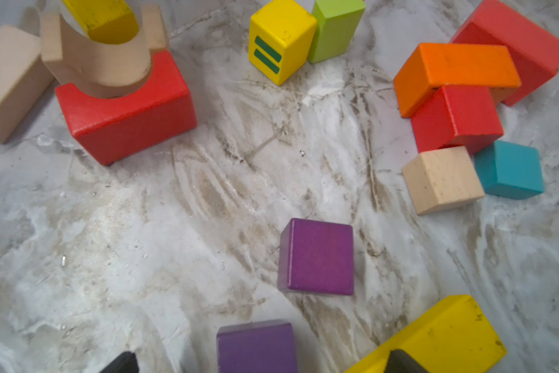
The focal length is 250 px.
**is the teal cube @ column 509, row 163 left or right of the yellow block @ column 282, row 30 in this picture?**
right

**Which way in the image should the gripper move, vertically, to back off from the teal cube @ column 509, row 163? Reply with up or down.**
down

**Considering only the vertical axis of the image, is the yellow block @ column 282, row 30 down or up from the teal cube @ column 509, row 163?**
up

